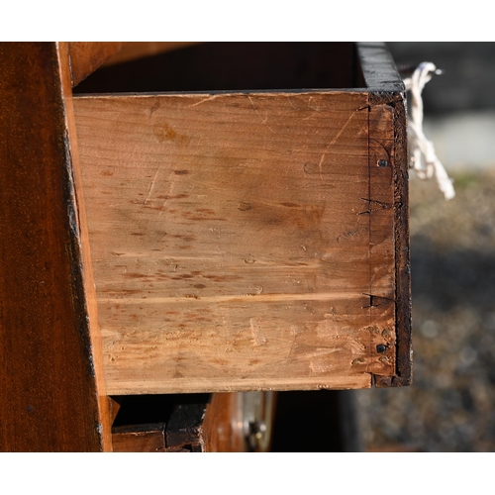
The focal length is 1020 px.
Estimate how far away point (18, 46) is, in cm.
50.2
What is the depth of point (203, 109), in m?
0.521
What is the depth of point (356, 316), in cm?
55.6
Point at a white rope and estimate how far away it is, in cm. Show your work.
Location: (418, 136)
Edge pixels: (418, 65), (445, 198)
Apparent size = √((445 − 418)² + (198 − 65)²) = 136 px
True size ≈ 8.7 cm
Distance from the camera = focal length × true size ÷ apparent size = 1020 × 8.7 ÷ 136 = 65.2 cm
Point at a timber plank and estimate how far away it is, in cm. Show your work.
Location: (235, 240)
Edge pixels: (110, 97), (362, 385)
Apparent size = √((362 − 110)² + (385 − 97)²) = 383 px
True size ≈ 20.3 cm
Distance from the camera = focal length × true size ÷ apparent size = 1020 × 20.3 ÷ 383 = 54.1 cm
